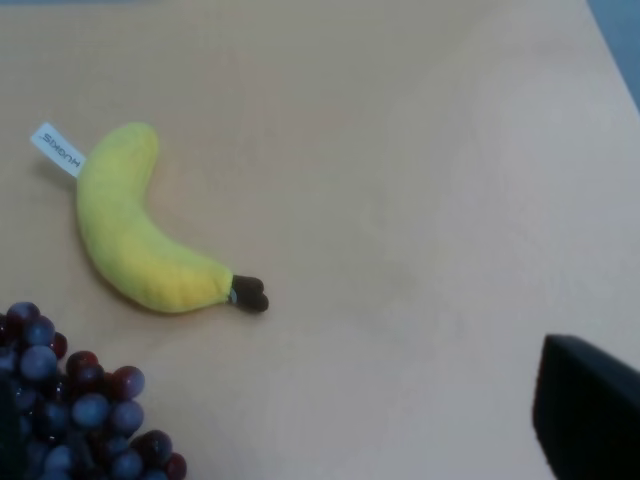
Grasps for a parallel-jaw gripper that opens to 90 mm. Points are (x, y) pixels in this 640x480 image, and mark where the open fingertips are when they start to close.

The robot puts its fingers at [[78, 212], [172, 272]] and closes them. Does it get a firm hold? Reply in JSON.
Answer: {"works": false, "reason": "finger_hits_object"}

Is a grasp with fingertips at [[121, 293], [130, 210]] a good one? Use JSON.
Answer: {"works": false, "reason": "too_narrow"}

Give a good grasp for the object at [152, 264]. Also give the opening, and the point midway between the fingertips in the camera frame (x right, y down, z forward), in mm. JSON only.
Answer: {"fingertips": [[76, 269], [170, 223]], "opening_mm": 68, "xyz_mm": [-137, -5, 420]}

